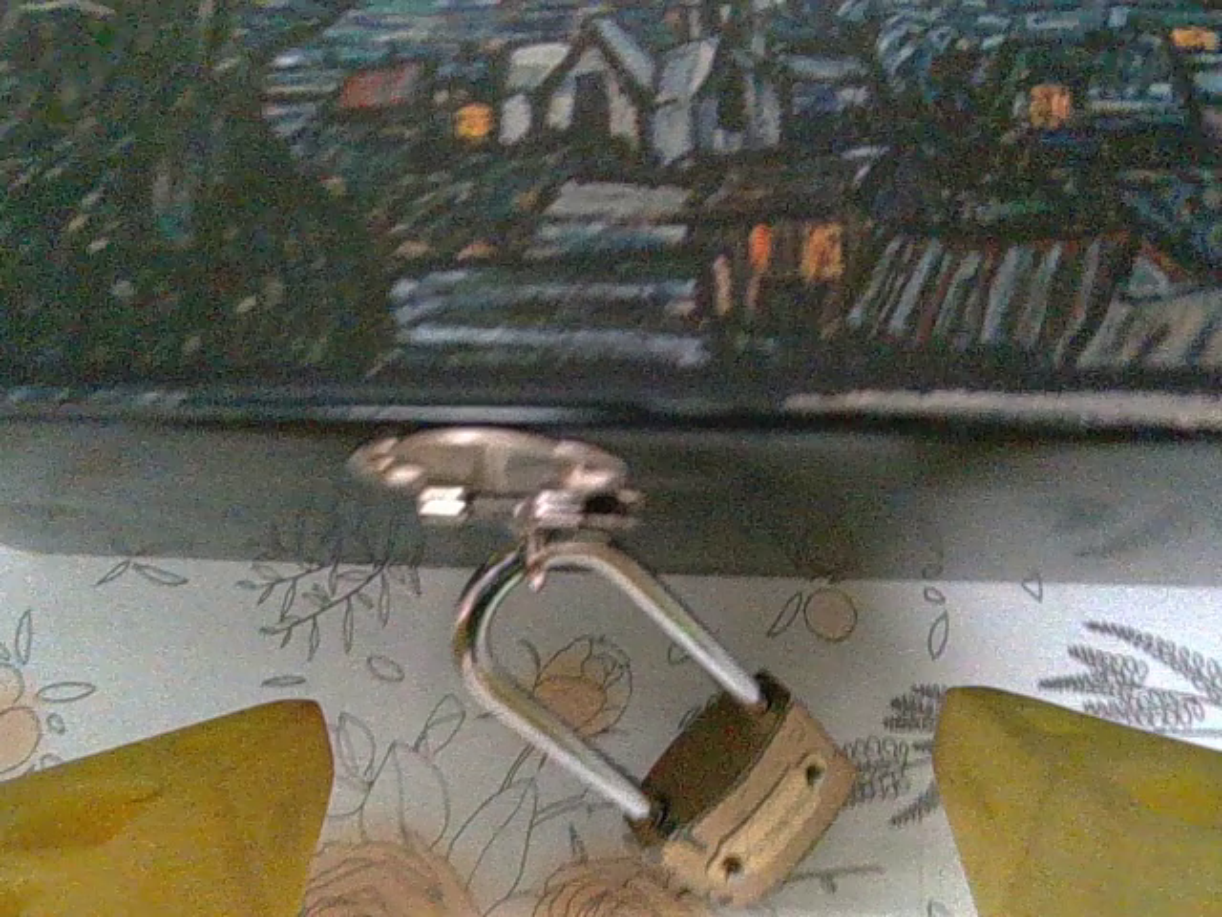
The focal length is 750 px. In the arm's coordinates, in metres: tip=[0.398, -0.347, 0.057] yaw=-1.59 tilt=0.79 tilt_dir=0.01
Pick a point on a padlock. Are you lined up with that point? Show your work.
Padlock: at (749, 795)
Where the gripper would land, going straight down: (637, 729)
Gap right in the picture ~ 0.016 m
Gap up in the picture ~ -0.009 m
Picture right, in the arm's axes = (cos(yaw), sin(yaw)) = (cos(-1.59), sin(-1.59)) = (-0.019, -1.000)
Picture up, in the arm's axes = (-sin(yaw), cos(yaw)) = (1.000, -0.019)
Move = gap right * picture right + gap up * picture up = 0.016 * (-0.019, -1.000) + (-0.009) * (1.000, -0.019) = (-0.009, -0.016) m
New position = tip + move = (0.398, -0.347) + (-0.009, -0.016) = (0.389, -0.363) m
Distance to move = sqrt((-0.009)**2 + (-0.016)**2) = 0.018 m
Lined up (within 0.02 m)? 0.018 < 0.02, so yes
